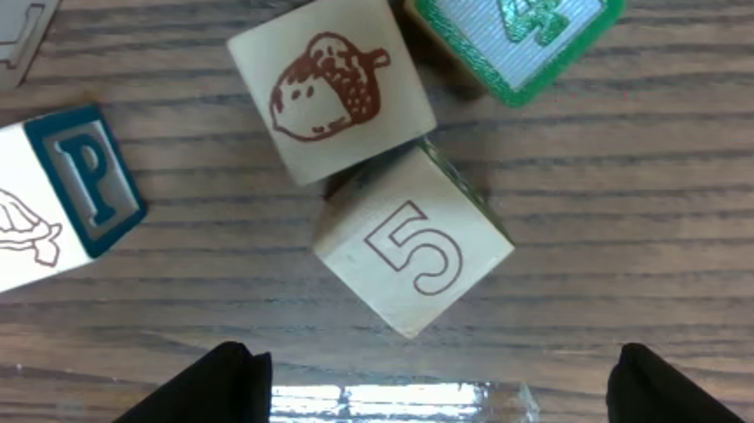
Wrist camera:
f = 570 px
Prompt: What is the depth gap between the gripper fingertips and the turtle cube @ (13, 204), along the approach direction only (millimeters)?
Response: The turtle cube @ (13, 204) is 22 millimetres ahead.

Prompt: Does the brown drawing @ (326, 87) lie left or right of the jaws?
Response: Left.

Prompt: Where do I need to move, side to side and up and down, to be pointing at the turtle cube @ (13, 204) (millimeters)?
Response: Correction is 76 millimetres to the left and 21 millimetres up.

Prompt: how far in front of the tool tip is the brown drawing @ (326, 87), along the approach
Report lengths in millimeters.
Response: Approx. 29 millimetres.

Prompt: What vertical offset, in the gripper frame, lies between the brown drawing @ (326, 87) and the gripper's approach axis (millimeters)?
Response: 41 millimetres up in the wrist view.

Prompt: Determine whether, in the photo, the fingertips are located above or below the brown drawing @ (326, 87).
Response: In the photo, the fingertips are below the brown drawing @ (326, 87).

